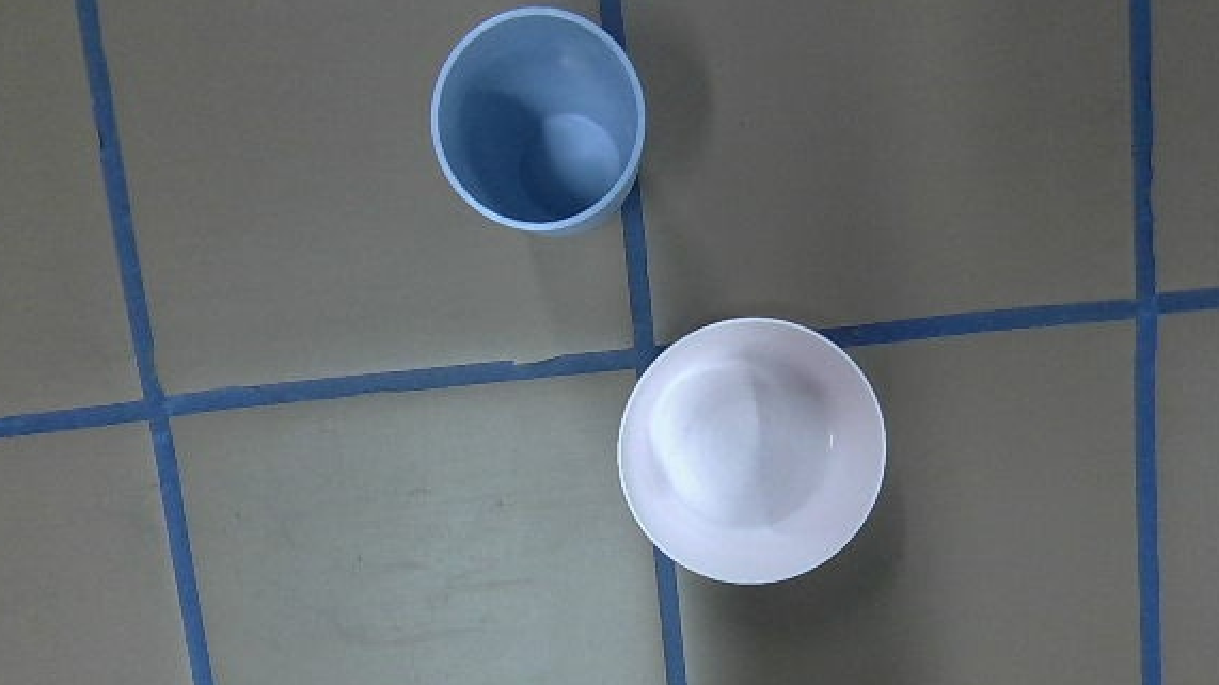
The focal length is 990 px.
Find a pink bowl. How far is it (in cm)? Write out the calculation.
Pixel: (750, 449)
Endpoints: (618, 452), (887, 452)
Span in the image = 887 - 618 = 269 px
Actual span ≈ 12.3 cm
Depth = focal length · actual span / span in the image = 990 · 12.3 / 269 = 45.3 cm
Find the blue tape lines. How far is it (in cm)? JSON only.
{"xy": [171, 511], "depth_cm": 49.2}
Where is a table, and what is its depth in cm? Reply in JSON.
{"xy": [400, 596], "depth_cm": 49.8}
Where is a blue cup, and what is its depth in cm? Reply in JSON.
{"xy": [536, 118], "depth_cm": 45.9}
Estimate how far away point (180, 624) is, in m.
0.502
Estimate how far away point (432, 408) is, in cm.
48.4
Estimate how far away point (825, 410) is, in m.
0.473
